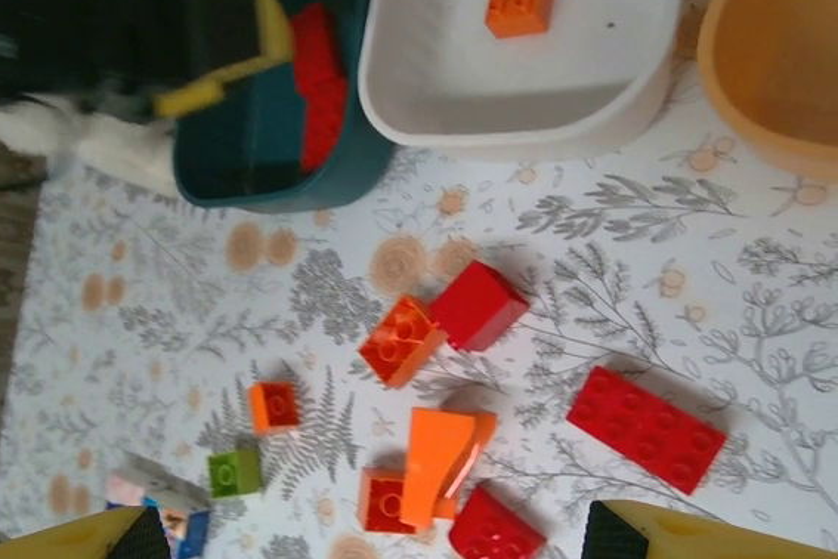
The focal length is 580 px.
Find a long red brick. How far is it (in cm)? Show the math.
Position in the image: (646, 426)
Opposite edges: (628, 459), (662, 398)
Size in pixels = sqrt((662 - 628)^2 + (459 - 398)^2) = 70 px
Actual size: about 3.2 cm
Depth = focal length * actual size / size in pixels = 580 * 3.2 / 70 = 26.5 cm
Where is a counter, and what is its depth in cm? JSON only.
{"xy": [764, 327], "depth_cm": 25.9}
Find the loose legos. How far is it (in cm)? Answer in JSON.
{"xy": [442, 460], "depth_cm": 30.7}
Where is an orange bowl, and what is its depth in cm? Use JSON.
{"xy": [772, 89], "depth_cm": 26.4}
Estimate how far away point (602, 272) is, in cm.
30.3
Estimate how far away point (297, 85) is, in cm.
41.6
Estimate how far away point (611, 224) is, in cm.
30.3
